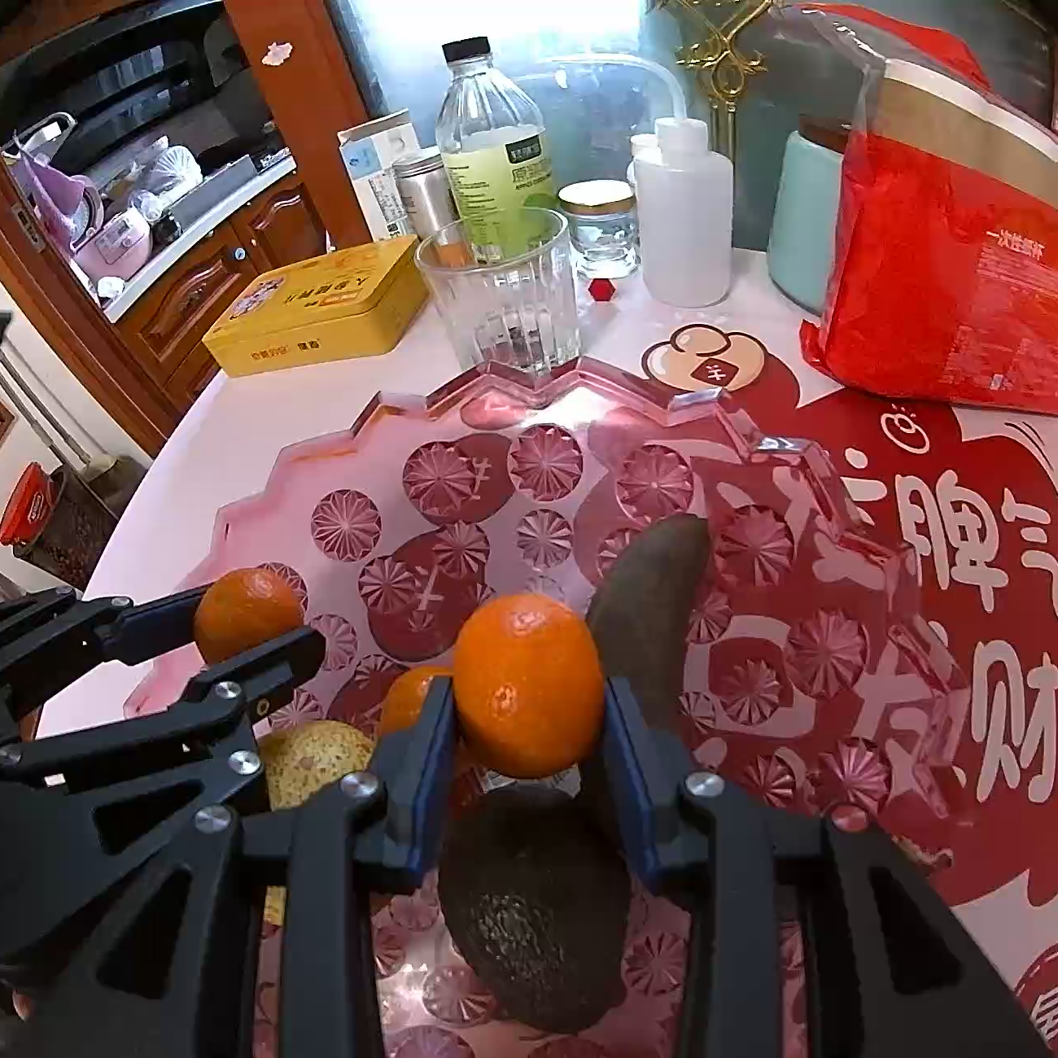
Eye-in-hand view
Considering only the image's vertical axis, to reach the dark bumpy avocado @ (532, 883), which way does the small orange @ (527, 674) need to move?
Answer: Down
Is the small orange @ (527, 674) too wide to fit in the gripper, which opens to 2 centimeters? (Y/N)
Answer: Y
